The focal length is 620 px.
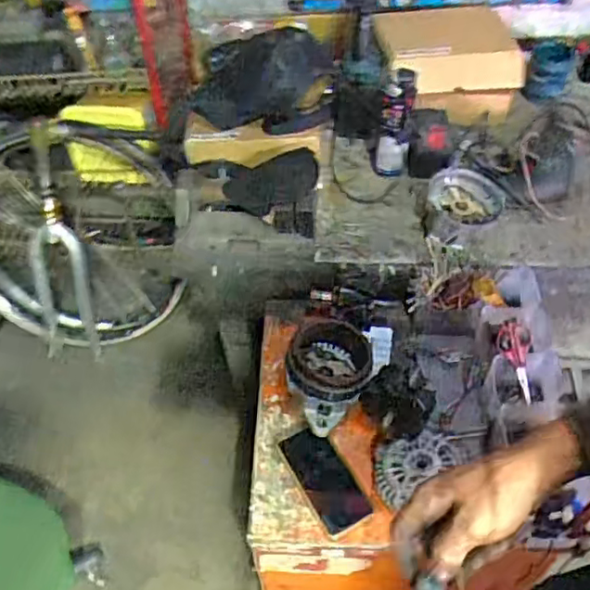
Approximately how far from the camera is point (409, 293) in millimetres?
1039

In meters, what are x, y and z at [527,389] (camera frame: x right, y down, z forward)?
(0.375, 0.152, 1.000)

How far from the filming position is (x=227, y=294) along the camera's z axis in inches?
47.18

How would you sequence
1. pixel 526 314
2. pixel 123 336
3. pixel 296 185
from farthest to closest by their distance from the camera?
pixel 123 336, pixel 296 185, pixel 526 314

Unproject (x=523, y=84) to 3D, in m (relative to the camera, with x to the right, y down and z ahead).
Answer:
(0.504, -0.463, 1.364)

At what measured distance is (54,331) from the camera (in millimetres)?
1747

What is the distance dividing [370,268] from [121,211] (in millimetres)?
1022

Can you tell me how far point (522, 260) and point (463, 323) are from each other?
0.168 m

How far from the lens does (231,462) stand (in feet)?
4.753

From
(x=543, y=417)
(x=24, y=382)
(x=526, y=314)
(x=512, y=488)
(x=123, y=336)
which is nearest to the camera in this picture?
(x=512, y=488)

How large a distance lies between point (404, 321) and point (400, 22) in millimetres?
663

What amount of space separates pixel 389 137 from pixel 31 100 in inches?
33.42

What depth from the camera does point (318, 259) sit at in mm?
1164

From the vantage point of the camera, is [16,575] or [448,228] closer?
[448,228]

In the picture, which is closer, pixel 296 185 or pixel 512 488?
pixel 512 488

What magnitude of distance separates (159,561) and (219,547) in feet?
0.440

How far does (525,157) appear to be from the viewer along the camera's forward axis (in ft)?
3.928

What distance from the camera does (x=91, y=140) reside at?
1.498m

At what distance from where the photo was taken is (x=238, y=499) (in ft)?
4.693

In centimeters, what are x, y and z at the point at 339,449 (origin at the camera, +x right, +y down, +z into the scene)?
(7.3, 25.0, 100.3)

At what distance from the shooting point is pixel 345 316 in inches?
43.36

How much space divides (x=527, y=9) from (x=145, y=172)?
0.984 meters

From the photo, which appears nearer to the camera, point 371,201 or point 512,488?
point 512,488
